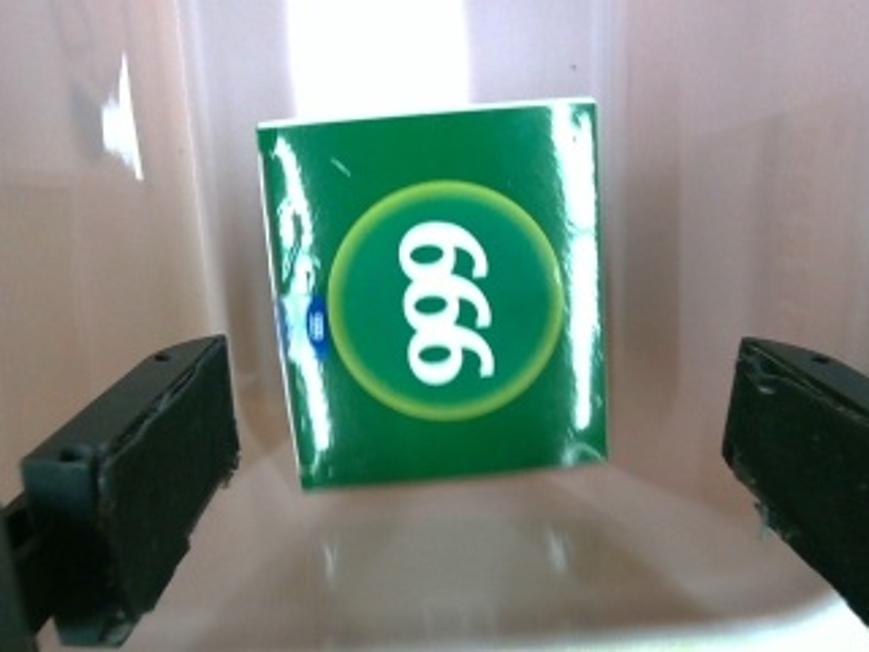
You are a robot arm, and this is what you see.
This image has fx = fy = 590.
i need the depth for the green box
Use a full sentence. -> The picture puts the green box at a depth of 14 centimetres.
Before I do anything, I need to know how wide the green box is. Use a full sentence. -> The breadth of the green box is about 8 centimetres.
